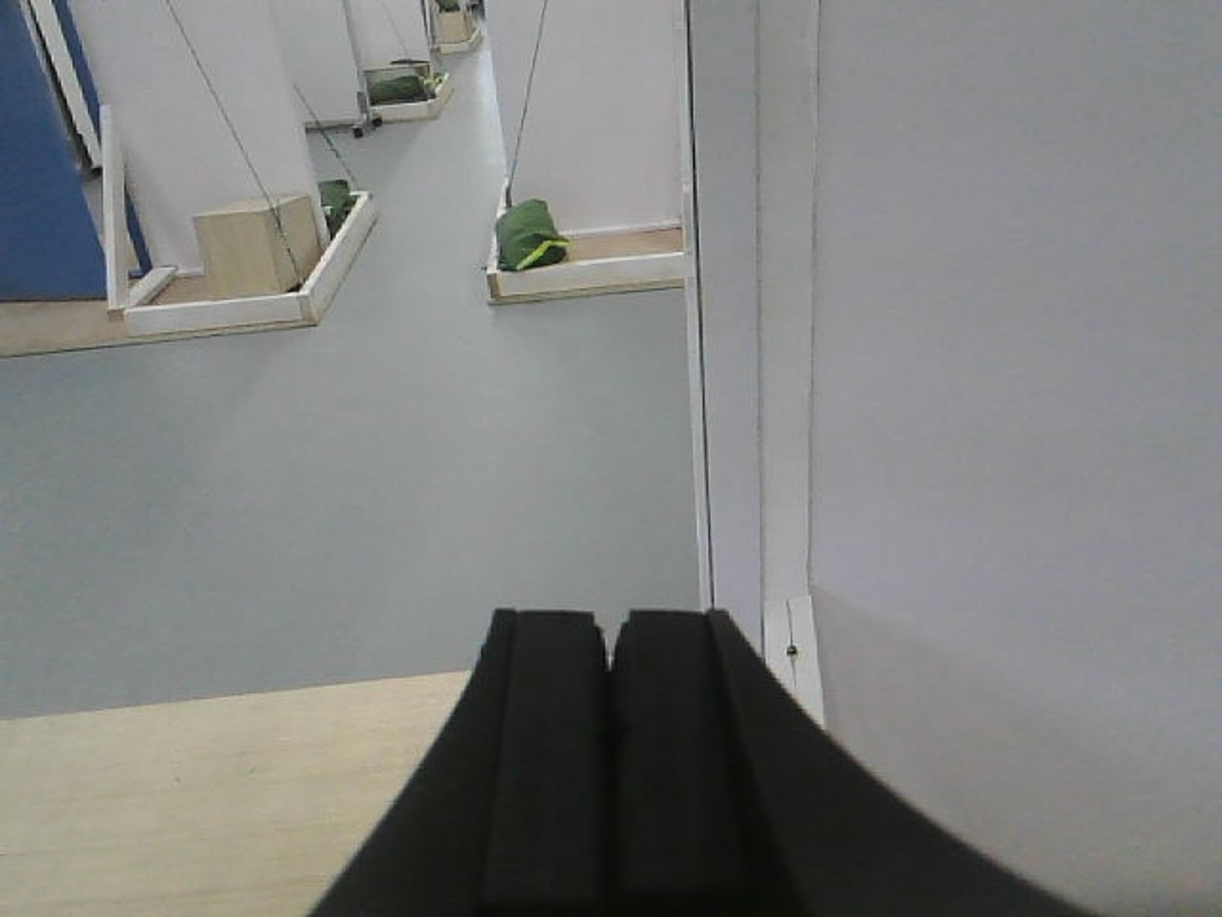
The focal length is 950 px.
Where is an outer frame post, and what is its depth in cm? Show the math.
Position in the image: (726, 308)
Edges: (695, 323), (758, 322)
Size in the image = sqrt((758 - 695)**2 + (323 - 322)**2) = 63 px
Physical size ~ 3.6 cm
Depth = focal length * physical size / size in the image = 950 * 3.6 / 63 = 54.3 cm
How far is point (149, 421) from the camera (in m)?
2.381
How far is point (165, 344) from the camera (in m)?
2.867
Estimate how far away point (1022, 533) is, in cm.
61.5
